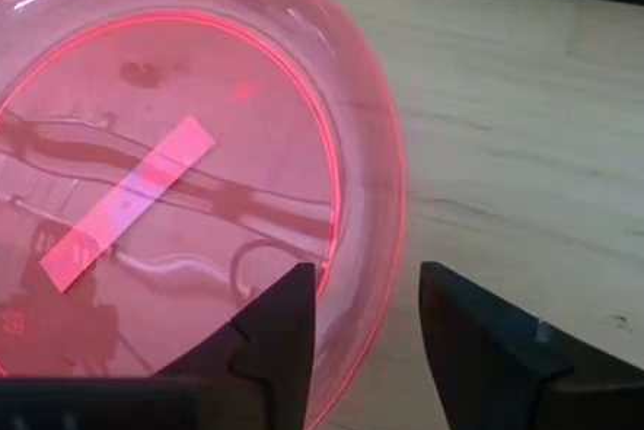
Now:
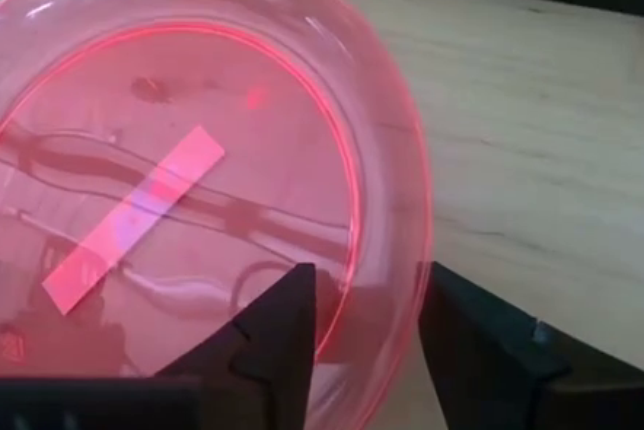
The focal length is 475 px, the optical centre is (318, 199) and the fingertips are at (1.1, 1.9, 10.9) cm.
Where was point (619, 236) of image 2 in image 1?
[555, 204]
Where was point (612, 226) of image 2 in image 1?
[549, 196]
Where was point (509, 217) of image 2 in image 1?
[460, 190]
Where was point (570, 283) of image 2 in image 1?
[512, 246]
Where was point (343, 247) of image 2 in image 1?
[325, 224]
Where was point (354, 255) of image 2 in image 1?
[336, 232]
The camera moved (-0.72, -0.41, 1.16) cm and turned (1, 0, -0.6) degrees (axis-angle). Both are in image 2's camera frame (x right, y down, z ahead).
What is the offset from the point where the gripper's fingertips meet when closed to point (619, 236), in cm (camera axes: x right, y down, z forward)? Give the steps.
Match in image 1: (555, 204)
Lens distortion: small
Corrected for the turn = (555, 204) rotated by (-1, 0, 0.6) degrees = (555, 215)
Parallax in x = 555 − 619 = -64 px
Pixels from centre = 555 − 318 = 237 px
Depth = (focal length × move right − pixels from centre × move ahead) ÷ parallax = (475 × (-0.72) − 237 × 1.16) ÷ (-64) = (-342 − 274.92) ÷ (-64) = -616.92 ÷ (-64) = 9.6 cm
Right of the camera = (x − centre x) × depth ÷ focal length = (619 − 318) × 9.6 ÷ 475 = 6.1 cm
Down from the camera = (y − centre y) × depth ÷ focal length = (236 − 199) × 9.6 ÷ 475 = 0.7 cm
Offset = (right, down, depth) − fingertips = (6.1, 0.7, 9.6) − (1.1, 1.9, 10.9) = (5.0, -1.2, -1.3) cm
Would the fingertips close on that exact spot? no
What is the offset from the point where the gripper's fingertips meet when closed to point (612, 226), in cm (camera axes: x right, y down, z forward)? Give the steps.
Match in image 1: (549, 196)
Lens distortion: small
Corrected for the turn = (549, 196) rotated by (-1, 0, 0.6) degrees = (549, 207)
Parallax in x = 549 − 612 = -63 px
Pixels from centre = 549 − 318 = 231 px
Depth = (focal length × move right − pixels from centre × move ahead) ÷ parallax = (475 × (-0.72) − 231 × 1.16) ÷ (-63) = (-342 − 267.96) ÷ (-63) = -609.96 ÷ (-63) = 9.7 cm
Right of the camera = (x − centre x) × depth ÷ focal length = (612 − 318) × 9.7 ÷ 475 = 6.0 cm
Down from the camera = (y − centre y) × depth ÷ focal length = (226 − 199) × 9.7 ÷ 475 = 0.6 cm
Offset = (right, down, depth) − fingertips = (6.0, 0.6, 9.7) − (1.1, 1.9, 10.9) = (4.9, -1.3, -1.2) cm
Would the fingertips close on that exact spot? maybe
